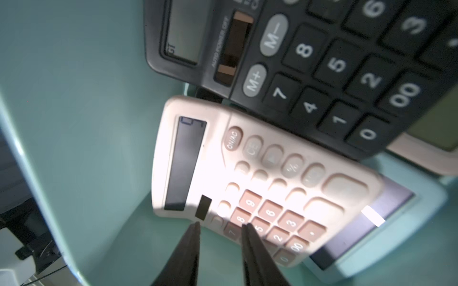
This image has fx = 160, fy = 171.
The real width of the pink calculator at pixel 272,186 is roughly 142 mm.
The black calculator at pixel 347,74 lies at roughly 76 mm from the camera.
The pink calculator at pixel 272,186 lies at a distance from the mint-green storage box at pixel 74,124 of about 119 mm.
